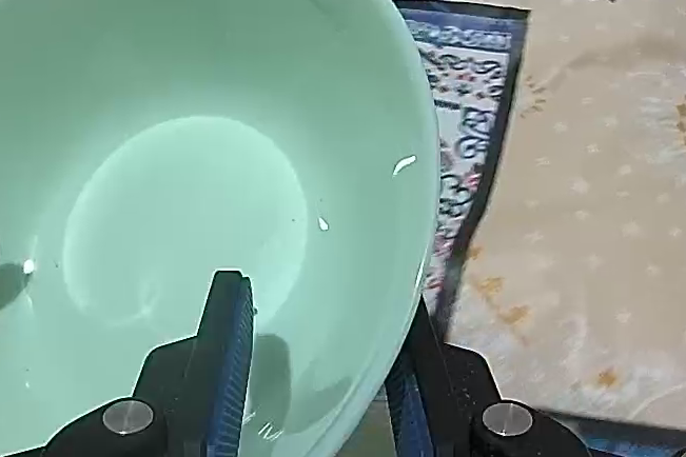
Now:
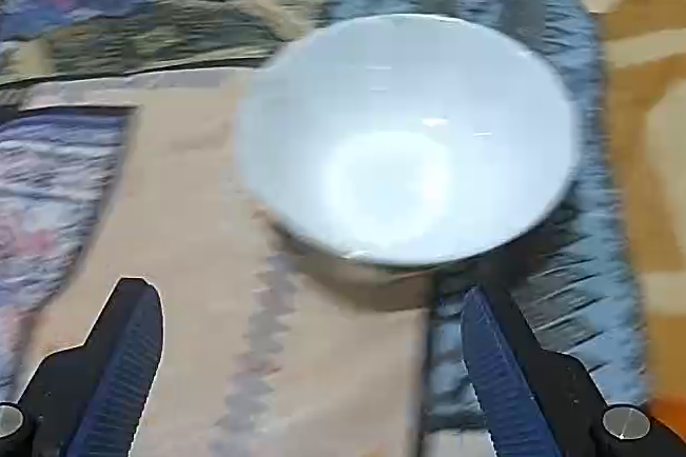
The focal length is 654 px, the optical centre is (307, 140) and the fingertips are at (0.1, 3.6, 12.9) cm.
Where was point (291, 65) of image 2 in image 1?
out of view
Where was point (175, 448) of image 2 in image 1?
[662, 398]
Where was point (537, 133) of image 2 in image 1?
out of view
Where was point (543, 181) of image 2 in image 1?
out of view
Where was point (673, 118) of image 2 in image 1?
out of view
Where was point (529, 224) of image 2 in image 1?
out of view
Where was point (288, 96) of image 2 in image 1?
out of view
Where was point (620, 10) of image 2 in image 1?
out of view
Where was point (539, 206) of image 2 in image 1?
out of view
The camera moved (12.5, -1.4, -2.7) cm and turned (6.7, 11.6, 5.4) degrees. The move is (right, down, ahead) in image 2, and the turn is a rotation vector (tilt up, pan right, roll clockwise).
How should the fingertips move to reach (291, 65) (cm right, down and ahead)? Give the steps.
In image 1: out of view, so can't triangulate
Estimated depth: about 28.8 cm
Right of the camera = (x - centre x) * depth / focal length = (291 - 307) * 28.8 / 654 = -0.7 cm
Down from the camera = (y - centre y) * depth / focal length = (65 - 140) * 28.8 / 654 = -3.3 cm
From the fingertips = (right, down, depth) - fingertips = (-0.7, -3.3, 28.8) - (0.1, 3.6, 12.9) = (-0.8, -6.9, 15.9) cm
Between the fingers? no
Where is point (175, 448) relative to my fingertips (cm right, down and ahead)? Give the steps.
In image 1: (662, 398)
Lens distortion: too large to triangulate
Estimated depth: about 20.4 cm
Right of the camera: about -4.5 cm
Down from the camera: about 10.6 cm
From the fingertips = (right, down, depth) - fingertips = (-4.5, 10.6, 20.4) - (0.1, 3.6, 12.9) = (-4.6, 7.0, 7.5) cm
Between the fingers? no
